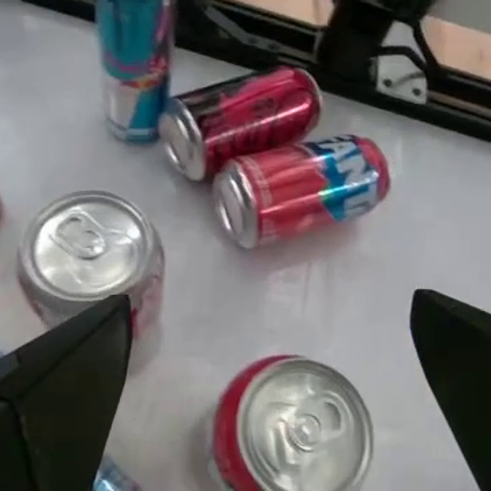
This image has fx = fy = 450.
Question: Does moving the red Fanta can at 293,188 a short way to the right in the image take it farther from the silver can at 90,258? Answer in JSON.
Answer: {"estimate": "yes"}

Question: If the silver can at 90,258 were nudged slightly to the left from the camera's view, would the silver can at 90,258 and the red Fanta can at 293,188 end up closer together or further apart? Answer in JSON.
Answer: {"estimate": "further apart"}

